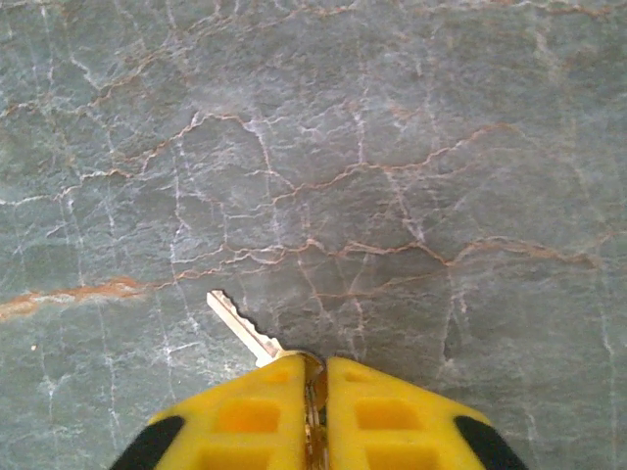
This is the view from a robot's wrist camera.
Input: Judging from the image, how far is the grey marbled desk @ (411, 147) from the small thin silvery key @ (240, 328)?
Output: Approximately 2.4 in
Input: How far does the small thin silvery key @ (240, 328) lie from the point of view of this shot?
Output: Approximately 3.9 in
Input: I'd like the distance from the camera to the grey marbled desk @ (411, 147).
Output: Approximately 3.5 in
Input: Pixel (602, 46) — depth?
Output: Approximately 3.2 in
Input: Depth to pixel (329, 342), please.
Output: Approximately 3.7 in
